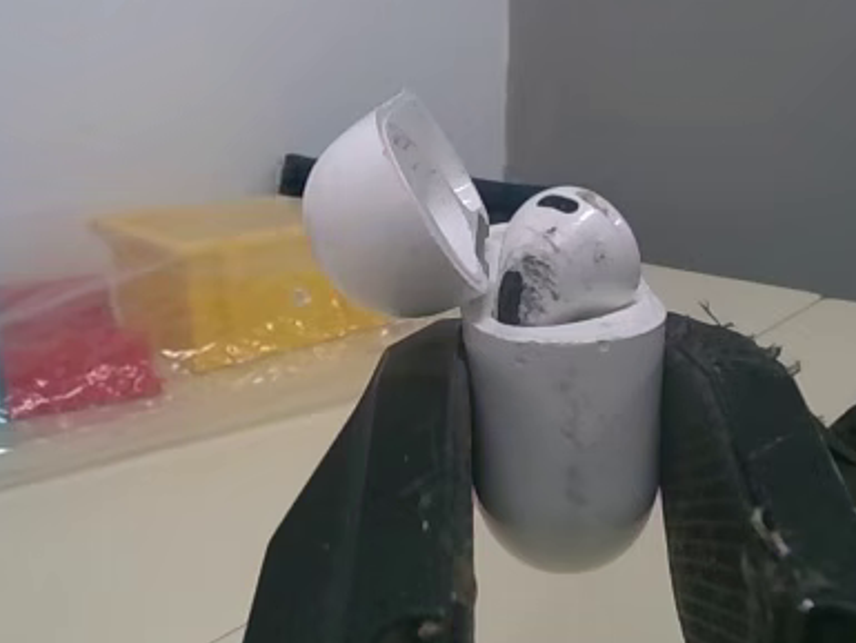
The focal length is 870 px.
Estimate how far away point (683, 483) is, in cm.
7.8
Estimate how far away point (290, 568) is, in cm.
6.3
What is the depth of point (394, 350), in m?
0.08
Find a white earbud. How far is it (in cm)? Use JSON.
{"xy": [570, 261], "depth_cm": 8.2}
